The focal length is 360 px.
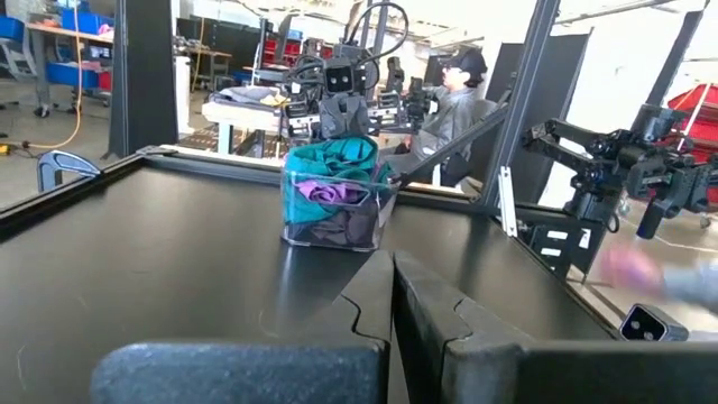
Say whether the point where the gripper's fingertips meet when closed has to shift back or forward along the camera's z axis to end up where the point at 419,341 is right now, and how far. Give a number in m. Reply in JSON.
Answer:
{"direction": "back", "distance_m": 0.035}

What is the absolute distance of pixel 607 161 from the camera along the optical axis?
0.776 metres

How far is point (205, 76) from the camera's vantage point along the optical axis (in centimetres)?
413.5

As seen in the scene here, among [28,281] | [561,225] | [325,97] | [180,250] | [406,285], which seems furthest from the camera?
[561,225]

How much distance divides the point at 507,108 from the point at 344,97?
391mm

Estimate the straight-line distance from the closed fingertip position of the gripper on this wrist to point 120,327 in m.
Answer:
0.315

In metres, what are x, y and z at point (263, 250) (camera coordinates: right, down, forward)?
(-0.131, 0.060, 0.482)

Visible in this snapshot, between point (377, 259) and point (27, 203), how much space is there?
58.9 centimetres

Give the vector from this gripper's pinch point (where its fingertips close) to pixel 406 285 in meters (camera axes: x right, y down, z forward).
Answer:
(0.000, -0.001, -0.026)

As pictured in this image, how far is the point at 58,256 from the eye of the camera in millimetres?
400

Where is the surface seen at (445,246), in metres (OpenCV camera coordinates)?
(0.137, 0.067, 0.592)

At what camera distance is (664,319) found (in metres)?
0.393

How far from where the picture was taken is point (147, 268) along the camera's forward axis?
0.401m

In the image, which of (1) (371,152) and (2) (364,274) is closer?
(2) (364,274)

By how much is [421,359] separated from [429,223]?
613 millimetres

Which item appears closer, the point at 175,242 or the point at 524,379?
the point at 524,379

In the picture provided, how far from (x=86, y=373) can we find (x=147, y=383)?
316mm

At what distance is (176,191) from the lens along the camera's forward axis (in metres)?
0.625

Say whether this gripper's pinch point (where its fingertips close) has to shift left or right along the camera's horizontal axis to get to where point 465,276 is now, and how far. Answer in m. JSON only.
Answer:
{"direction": "right", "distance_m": 0.134}

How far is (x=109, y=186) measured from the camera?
0.601 m

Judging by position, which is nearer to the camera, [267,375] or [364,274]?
[267,375]

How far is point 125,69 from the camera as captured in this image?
10.167 ft

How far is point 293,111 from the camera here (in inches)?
22.62

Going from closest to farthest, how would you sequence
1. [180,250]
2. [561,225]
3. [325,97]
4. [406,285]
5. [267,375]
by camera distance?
[267,375], [406,285], [180,250], [325,97], [561,225]

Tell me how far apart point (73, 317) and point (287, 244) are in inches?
9.82

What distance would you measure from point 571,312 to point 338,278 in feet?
0.985

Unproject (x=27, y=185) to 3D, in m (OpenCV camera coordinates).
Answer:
(-2.354, -0.138, 2.531)
